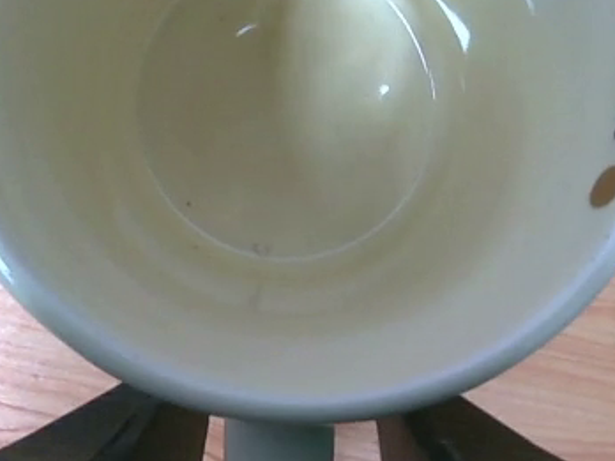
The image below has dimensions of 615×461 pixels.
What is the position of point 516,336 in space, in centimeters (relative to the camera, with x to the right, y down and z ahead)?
(2.2, 1.1, 7.3)

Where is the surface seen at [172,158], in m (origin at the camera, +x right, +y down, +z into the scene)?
(-0.029, -0.015, 0.148)

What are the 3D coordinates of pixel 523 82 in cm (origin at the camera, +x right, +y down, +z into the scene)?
(3.3, -2.2, 10.4)

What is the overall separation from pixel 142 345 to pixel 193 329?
0.047 ft

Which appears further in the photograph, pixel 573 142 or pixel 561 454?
pixel 561 454

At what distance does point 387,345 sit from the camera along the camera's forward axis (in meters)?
0.08

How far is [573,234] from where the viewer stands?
0.08m

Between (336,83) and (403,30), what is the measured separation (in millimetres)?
18

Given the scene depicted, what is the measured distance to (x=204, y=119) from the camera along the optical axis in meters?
0.15

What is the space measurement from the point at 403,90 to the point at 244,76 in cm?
3.5

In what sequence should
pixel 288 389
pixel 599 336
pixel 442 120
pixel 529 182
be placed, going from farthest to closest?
pixel 599 336 → pixel 442 120 → pixel 529 182 → pixel 288 389

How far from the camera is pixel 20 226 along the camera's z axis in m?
0.07

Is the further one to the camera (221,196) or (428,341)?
(221,196)

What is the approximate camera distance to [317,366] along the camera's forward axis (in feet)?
0.26

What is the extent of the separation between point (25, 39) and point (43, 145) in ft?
0.04

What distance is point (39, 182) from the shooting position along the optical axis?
0.09 m

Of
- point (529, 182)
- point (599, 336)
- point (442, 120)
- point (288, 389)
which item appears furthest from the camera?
point (599, 336)

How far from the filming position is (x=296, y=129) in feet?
0.50

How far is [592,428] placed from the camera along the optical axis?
18.3cm

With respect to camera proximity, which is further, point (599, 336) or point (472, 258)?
point (599, 336)

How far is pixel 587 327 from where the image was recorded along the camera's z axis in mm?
181

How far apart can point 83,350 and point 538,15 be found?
7.5 cm

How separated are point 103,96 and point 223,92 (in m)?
0.03
